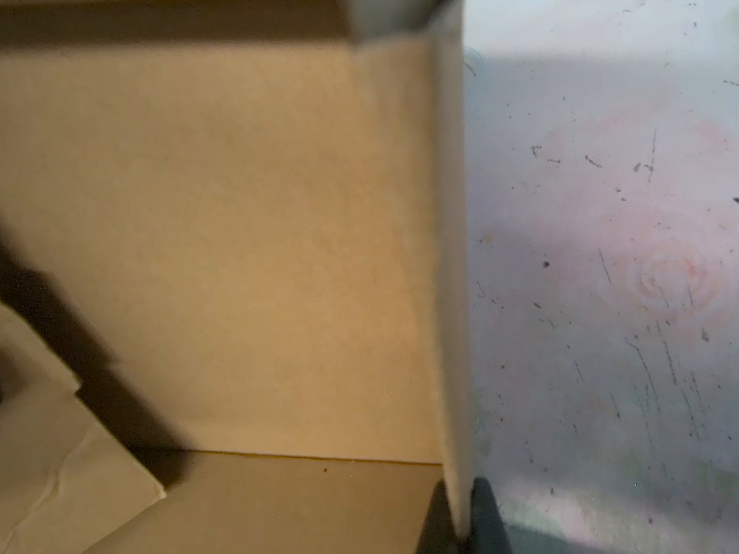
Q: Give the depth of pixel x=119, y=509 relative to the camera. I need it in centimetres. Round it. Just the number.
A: 16
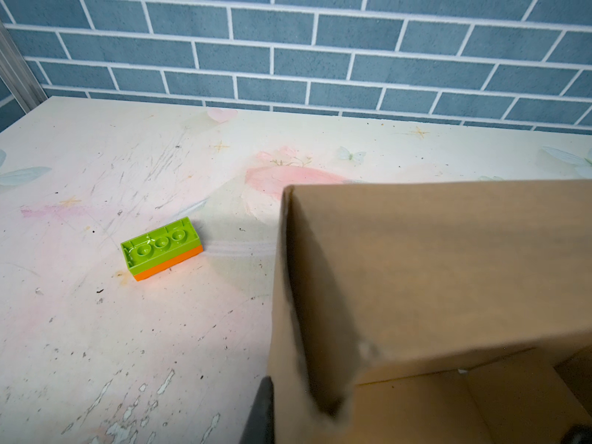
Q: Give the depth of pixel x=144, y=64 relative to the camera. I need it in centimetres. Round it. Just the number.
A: 43
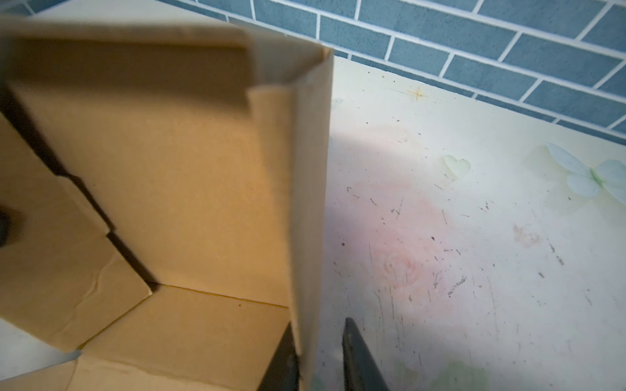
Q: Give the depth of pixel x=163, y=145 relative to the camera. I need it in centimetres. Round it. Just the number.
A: 10
